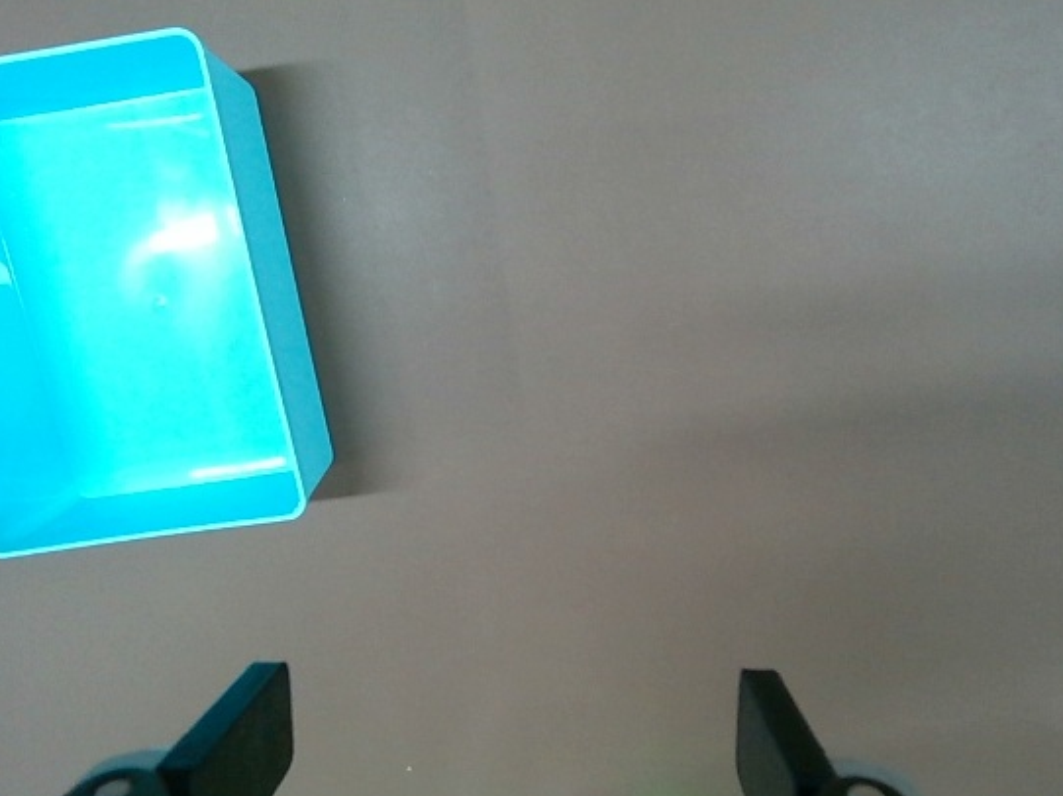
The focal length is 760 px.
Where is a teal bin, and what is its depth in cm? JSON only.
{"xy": [285, 340], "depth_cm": 55.7}
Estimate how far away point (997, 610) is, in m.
0.652
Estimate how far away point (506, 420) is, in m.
0.616
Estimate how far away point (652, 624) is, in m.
0.659
